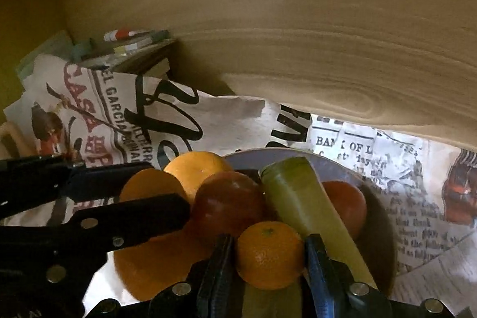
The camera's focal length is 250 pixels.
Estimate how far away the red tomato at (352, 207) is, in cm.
17.5
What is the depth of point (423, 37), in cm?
16.0
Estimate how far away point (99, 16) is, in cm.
26.3
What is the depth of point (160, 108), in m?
0.231
